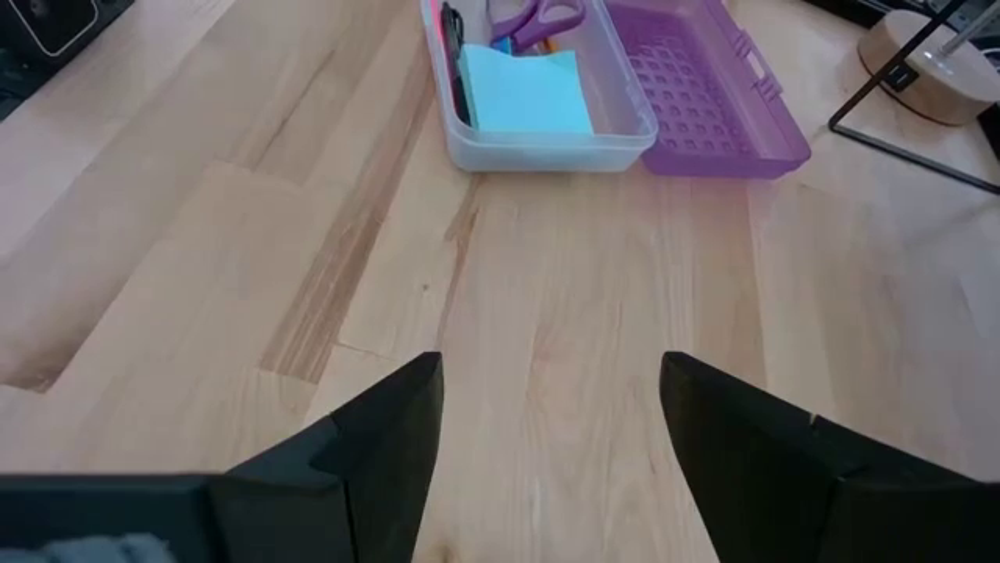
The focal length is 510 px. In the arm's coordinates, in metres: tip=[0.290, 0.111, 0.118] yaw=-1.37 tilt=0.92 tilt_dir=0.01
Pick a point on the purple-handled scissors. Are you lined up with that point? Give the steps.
Purple-handled scissors: at (522, 25)
Spot straight below the gripper: (455, 476)
Offset right in the picture ≈ 0.029 m
Offset up in the picture ≈ 0.296 m
Picture right, in the arm's axes = (cos(yaw), sin(yaw)) = (cos(-1.37), sin(-1.37)) = (0.199, -0.980)
Picture up, in the arm's axes = (-sin(yaw), cos(yaw)) = (0.980, 0.199)
Move = offset right * picture right + offset up * picture up = 0.029 * (0.199, -0.980) + 0.296 * (0.980, 0.199) = (0.296, 0.030) m
Goal = tip + move = (0.290, 0.111) + (0.296, 0.030) = (0.586, 0.141) m
Length of the move = sqrt(0.296^2 + 0.030^2) = 0.298 m
Lined up (within 0.02 m)? 0.298 >= 0.02, so no
